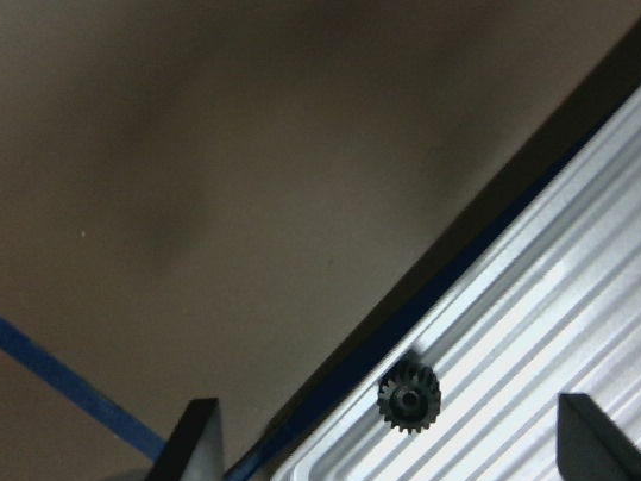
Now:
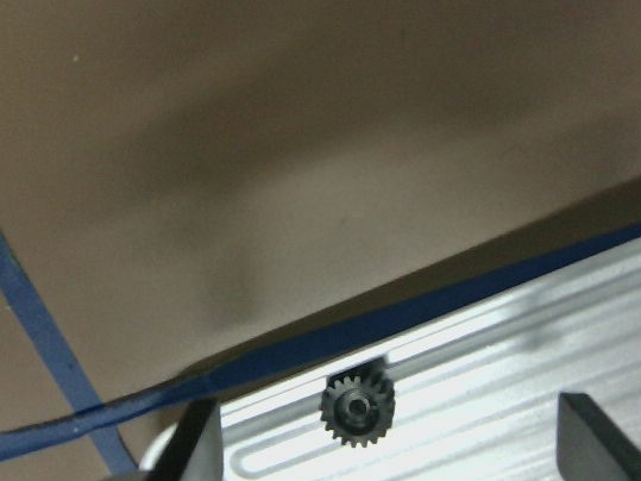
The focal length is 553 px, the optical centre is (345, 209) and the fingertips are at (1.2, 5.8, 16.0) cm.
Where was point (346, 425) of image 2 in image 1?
[406, 417]
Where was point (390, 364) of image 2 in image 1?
[422, 354]
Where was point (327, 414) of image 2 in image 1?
[388, 415]
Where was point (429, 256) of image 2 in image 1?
[411, 258]
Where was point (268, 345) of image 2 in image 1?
[322, 381]
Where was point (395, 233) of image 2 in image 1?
[375, 254]
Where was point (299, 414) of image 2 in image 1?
[371, 424]
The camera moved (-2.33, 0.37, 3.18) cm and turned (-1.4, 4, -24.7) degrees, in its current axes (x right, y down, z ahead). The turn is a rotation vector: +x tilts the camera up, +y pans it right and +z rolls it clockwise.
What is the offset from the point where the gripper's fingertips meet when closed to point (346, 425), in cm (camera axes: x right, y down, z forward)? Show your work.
In image 1: (406, 417)
Lens distortion: small
With the camera's turn undone = (406, 417) rotated by (1.4, -4, 24.7) degrees = (279, 400)
Disparity in x = 279 - 346 = -67 px
Pixels from centre = 279 - 345 = -66 px
Depth = (focal length * move right - pixels from centre * move ahead) / disparity = (553 * (-2.33) - (-66) * 3.18) / (-67) = (-1288.49 - (-209.88)) / (-67) = -1078.61 / (-67) = 16.1 cm
Right of the camera = (x - centre x) * depth / focal length = (346 - 345) * 16.1 / 553 = 0.0 cm
Down from the camera = (y - centre y) * depth / focal length = (425 - 209) * 16.1 / 553 = 6.3 cm
From the fingertips = (right, down, depth) - fingertips = (0.0, 6.3, 16.1) - (1.2, 5.8, 16.0) = (-1.2, 0.5, 0.1) cm
Is that point where the fingertips would close? yes
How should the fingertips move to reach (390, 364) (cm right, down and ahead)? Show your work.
In image 1: (422, 354)
Lens distortion: small
With the camera's turn undone = (422, 354) rotated by (1.4, -4, 24.7) degrees = (320, 350)
Disparity in x = 320 - 390 = -70 px
Pixels from centre = 320 - 345 = -25 px
Depth = (focal length * move right - pixels from centre * move ahead) / disparity = (553 * (-2.33) - (-25) * 3.18) / (-70) = (-1288.49 - (-79.5)) / (-70) = -1208.99 / (-70) = 17.3 cm
Right of the camera = (x - centre x) * depth / focal length = (390 - 345) * 17.3 / 553 = 1.4 cm
Down from the camera = (y - centre y) * depth / focal length = (364 - 209) * 17.3 / 553 = 4.8 cm
From the fingertips = (right, down, depth) - fingertips = (1.4, 4.8, 17.3) - (1.2, 5.8, 16.0) = (0.2, -1.0, 1.3) cm
Is that point where the fingertips would close? maybe
